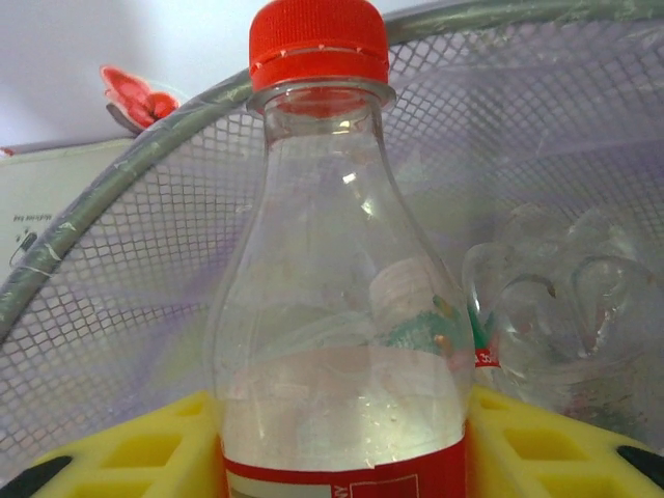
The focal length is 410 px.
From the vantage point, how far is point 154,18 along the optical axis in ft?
0.926

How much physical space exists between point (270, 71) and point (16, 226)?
47.1 cm

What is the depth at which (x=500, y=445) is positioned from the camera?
0.210ft

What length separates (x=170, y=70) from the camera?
0.328 metres

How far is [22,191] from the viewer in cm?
43.8

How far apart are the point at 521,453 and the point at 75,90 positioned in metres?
0.444

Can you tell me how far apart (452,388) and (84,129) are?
0.483 metres

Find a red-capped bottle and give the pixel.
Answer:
(332,311)

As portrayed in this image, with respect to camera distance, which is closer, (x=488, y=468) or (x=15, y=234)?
(x=488, y=468)

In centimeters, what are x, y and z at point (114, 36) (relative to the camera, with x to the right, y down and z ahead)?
(-16.7, -16.1, 30.3)

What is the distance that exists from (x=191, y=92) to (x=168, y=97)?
0.025m

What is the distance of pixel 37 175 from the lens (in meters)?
0.439

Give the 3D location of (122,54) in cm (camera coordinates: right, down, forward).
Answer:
(-16.9, -15.6, 31.9)

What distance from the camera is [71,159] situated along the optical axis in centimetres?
43.0

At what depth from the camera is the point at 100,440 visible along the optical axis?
0.069 m

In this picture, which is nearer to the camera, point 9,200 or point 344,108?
point 344,108

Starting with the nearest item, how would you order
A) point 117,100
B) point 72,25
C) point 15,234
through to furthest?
1. point 72,25
2. point 117,100
3. point 15,234

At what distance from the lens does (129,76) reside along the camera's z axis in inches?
13.46
